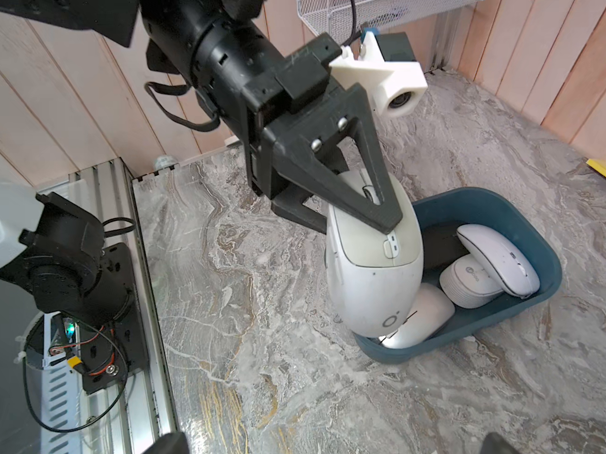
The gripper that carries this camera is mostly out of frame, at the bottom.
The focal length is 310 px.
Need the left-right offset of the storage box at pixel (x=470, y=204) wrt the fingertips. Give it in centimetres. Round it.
It's 18 cm to the right.
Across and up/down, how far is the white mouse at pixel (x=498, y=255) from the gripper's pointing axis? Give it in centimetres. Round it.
It's 19 cm to the right and 6 cm down in the gripper's frame.
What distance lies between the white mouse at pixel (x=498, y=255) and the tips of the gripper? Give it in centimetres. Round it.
Close to 33 cm.
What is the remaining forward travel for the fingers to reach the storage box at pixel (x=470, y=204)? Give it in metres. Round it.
Roughly 0.35 m ahead of the tips.
